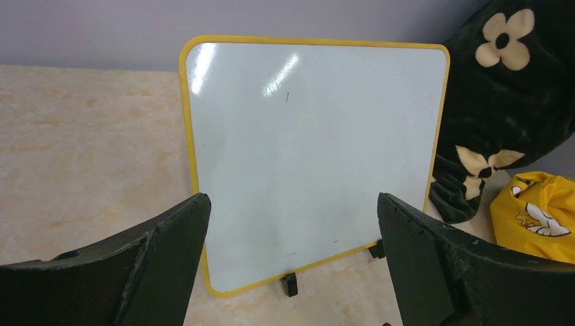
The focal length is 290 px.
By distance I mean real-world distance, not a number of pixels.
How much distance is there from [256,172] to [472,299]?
0.839ft

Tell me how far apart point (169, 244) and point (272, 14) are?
554 mm

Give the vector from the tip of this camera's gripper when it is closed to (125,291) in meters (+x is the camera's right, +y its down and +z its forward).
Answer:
(-0.044, 0.014, -0.073)

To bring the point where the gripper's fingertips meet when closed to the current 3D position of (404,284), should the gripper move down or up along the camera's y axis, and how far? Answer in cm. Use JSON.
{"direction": "down", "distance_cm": 2.7}

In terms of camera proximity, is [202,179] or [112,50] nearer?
[202,179]

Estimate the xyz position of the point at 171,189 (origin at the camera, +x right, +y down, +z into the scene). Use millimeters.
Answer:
(-178, 39, 430)

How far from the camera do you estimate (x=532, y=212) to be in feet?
1.539

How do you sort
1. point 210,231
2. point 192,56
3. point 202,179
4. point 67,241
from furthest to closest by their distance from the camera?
point 67,241 > point 210,231 > point 202,179 > point 192,56

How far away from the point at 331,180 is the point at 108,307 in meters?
0.309

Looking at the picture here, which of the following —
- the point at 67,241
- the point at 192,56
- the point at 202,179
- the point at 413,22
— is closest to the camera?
the point at 192,56

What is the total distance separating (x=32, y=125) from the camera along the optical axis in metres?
0.434

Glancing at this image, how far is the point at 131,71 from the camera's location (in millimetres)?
554

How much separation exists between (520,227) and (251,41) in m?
0.510

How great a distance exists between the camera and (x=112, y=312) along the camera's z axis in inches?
2.79

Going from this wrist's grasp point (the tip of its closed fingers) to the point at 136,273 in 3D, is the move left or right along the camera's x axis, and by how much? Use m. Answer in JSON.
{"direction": "left", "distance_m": 0.043}

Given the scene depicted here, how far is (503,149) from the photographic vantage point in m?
0.548

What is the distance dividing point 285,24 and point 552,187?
1.874 feet

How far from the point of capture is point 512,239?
0.472 m

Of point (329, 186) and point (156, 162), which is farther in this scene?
point (156, 162)

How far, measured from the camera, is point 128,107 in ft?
1.641

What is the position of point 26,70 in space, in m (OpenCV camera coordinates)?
(-0.450, -0.156, 0.490)

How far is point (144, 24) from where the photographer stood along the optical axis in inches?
20.03

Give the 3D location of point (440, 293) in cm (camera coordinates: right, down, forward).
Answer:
(4.4, 3.8, 8.5)

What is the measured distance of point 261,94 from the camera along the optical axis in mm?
289

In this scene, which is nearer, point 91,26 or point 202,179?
point 202,179

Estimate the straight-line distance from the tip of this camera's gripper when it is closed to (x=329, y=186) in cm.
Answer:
22.2

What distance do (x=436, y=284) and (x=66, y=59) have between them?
0.662m
